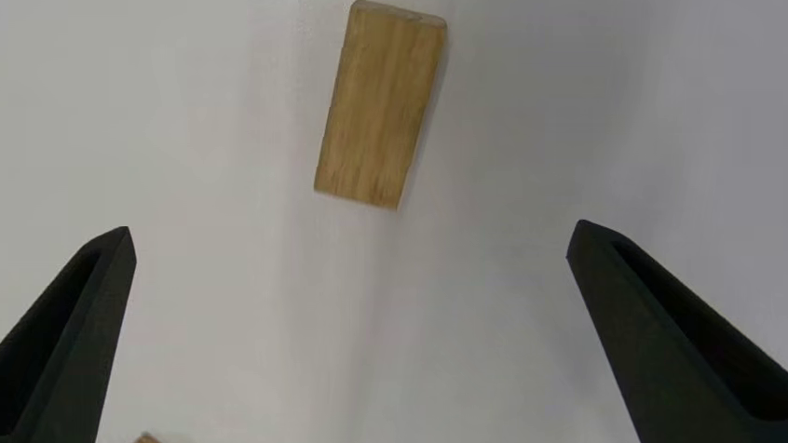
I'm curious how wide the thick light-wood block located at x=395, y=36 is. A rough figure will do.
3 cm.
please estimate depth for the thick light-wood block located at x=395, y=36
A rough figure will do.
17 cm.
Guess the length of the thick light-wood block located at x=395, y=36. A rough figure will do.
6 cm.
